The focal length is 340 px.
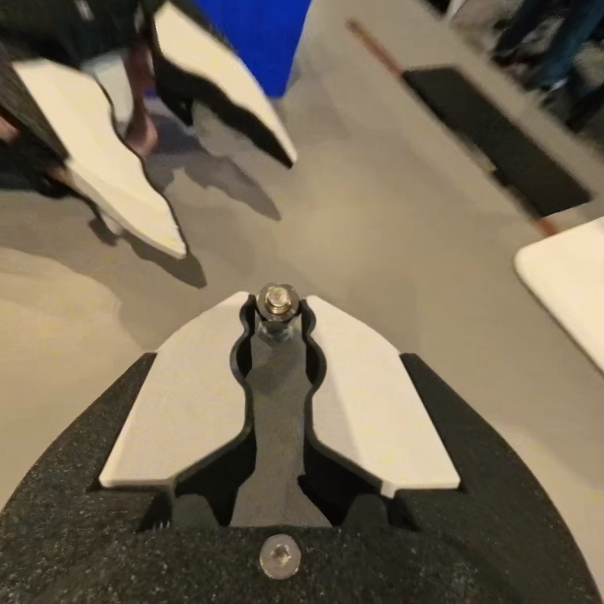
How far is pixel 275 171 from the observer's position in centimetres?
30.9

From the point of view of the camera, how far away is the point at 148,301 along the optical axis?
21.7 centimetres

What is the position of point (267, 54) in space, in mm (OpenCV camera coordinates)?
(-33, -221, 319)

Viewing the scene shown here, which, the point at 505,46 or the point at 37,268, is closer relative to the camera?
the point at 37,268

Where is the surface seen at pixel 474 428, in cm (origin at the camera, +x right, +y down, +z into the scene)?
(3.6, 2.7, 7.3)

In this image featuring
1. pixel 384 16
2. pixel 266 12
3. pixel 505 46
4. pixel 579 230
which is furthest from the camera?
pixel 505 46

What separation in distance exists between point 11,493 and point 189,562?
174 millimetres

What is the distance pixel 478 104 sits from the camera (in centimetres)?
45.1

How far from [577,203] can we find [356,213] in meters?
0.259

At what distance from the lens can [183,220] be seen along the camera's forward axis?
0.847ft

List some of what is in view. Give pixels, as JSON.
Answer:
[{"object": "bolt", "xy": [272, 331]}]

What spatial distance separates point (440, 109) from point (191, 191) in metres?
0.322

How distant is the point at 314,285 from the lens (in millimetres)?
255

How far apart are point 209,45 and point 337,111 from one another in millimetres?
228

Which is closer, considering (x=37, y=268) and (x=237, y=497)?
(x=237, y=497)

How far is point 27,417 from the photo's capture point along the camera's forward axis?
16.7 centimetres

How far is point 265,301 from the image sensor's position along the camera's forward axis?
0.127 metres

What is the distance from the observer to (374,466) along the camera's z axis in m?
0.064
